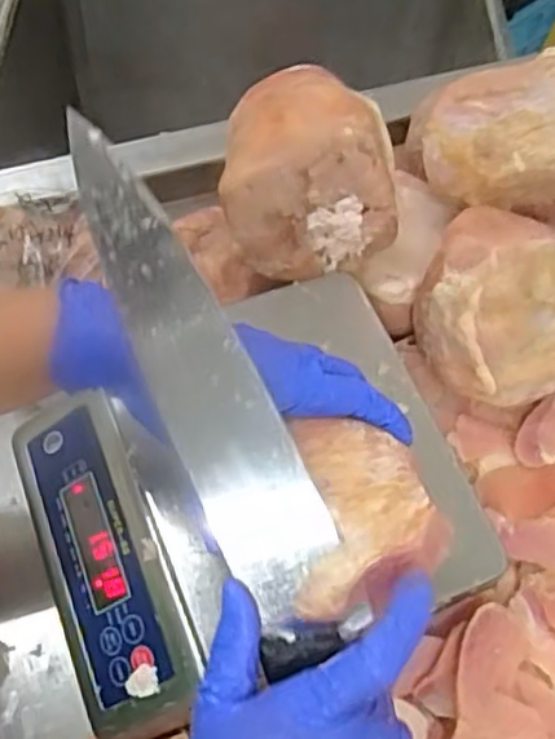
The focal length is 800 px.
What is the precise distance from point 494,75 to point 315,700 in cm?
44.2

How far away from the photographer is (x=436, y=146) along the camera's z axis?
57.4 centimetres

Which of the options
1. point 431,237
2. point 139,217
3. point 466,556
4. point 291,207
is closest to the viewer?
point 139,217

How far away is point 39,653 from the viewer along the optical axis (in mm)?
521

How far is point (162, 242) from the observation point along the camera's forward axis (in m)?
0.323

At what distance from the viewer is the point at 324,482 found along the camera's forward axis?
1.232ft

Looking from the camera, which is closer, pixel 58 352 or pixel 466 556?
pixel 58 352

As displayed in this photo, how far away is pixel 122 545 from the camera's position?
0.497 meters

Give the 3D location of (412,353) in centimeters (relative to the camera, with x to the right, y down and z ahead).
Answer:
(10.4, -1.3, 63.0)

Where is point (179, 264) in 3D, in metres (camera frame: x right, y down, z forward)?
(-0.040, -0.043, 0.327)

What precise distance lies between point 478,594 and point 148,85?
44.75 inches

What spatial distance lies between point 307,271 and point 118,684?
0.967ft

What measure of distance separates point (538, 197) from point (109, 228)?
0.365 metres

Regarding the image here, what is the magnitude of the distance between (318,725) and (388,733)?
0.128 ft

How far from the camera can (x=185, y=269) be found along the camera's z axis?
0.327 metres

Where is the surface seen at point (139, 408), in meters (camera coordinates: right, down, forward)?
(-0.065, 0.018, 0.374)

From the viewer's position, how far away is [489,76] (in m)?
0.575

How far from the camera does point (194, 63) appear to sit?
53.54 inches

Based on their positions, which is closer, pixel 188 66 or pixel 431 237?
pixel 431 237

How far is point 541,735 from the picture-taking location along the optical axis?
0.484m

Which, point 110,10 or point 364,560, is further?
point 110,10

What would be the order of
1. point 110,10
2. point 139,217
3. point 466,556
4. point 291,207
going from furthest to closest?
point 110,10 → point 291,207 → point 466,556 → point 139,217

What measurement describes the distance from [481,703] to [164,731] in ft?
0.628
